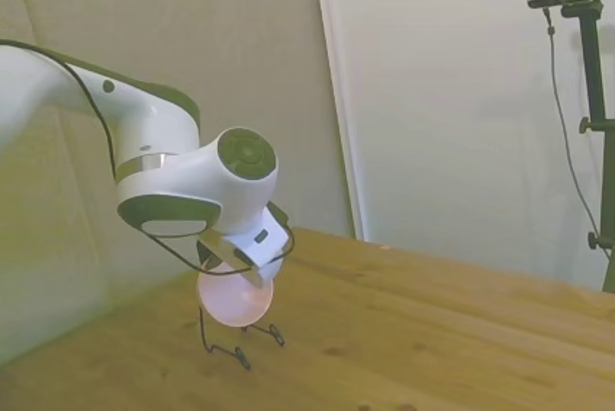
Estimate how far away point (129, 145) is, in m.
0.634
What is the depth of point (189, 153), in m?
0.627
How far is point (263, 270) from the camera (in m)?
0.763
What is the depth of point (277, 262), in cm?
78.5
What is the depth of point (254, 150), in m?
0.642
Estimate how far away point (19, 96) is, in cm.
48.8
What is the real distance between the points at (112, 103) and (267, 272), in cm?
29.2
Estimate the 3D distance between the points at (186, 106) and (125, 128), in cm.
7.4
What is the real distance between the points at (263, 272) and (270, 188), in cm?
15.5
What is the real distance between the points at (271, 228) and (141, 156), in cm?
20.5
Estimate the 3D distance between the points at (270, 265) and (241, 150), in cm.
20.6
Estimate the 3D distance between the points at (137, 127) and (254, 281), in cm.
27.5
